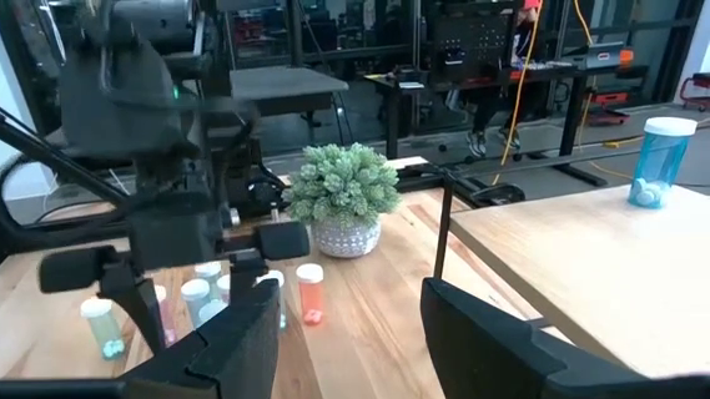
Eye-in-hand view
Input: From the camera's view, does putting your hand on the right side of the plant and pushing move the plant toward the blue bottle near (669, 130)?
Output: No
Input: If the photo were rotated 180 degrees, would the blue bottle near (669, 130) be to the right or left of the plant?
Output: Left
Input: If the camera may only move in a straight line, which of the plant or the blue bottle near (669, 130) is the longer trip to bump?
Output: The plant
